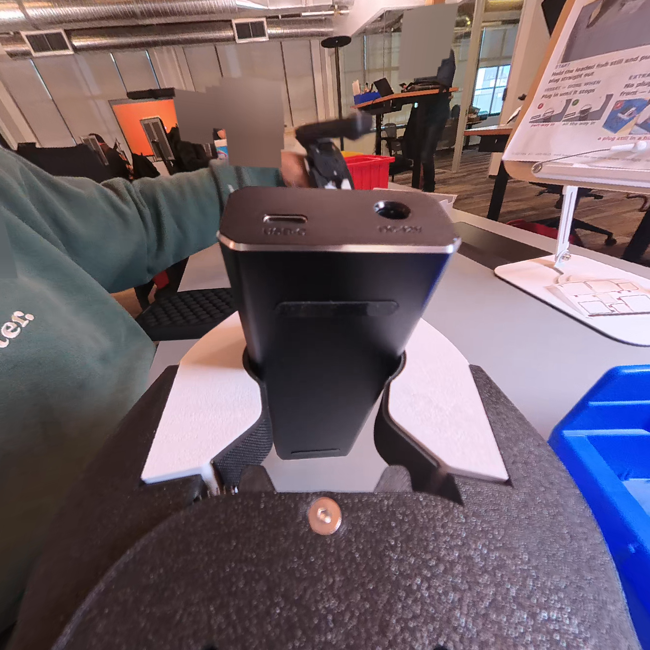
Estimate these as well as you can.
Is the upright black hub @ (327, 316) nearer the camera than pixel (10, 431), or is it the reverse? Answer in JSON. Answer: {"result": "upright black hub @ (327, 316)"}
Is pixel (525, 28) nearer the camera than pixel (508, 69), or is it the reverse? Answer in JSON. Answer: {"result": "pixel (525, 28)"}
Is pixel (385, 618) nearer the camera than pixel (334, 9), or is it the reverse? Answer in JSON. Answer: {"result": "pixel (385, 618)"}
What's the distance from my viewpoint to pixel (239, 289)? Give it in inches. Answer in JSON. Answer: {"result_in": 2.5}
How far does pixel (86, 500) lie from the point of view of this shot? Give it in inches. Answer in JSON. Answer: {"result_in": 2.2}
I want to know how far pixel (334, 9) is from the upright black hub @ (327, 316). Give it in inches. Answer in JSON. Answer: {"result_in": 283.6}
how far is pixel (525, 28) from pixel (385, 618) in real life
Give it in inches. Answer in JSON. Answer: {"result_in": 232.0}
